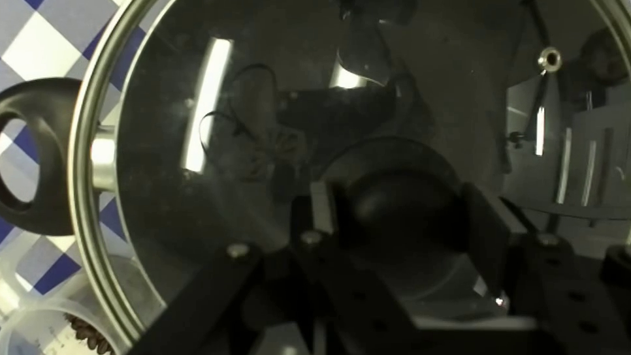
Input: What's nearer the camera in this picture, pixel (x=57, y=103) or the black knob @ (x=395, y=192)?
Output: The black knob @ (x=395, y=192) is in front.
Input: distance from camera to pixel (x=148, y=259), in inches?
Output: Close to 8.3 inches.
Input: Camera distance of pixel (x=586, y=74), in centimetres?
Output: 20.2 centimetres or so.
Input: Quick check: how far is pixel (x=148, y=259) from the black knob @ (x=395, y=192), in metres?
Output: ~0.119 metres
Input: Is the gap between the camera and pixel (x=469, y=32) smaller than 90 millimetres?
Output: No.
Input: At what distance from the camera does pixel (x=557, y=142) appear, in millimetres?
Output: The depth is 208 millimetres.
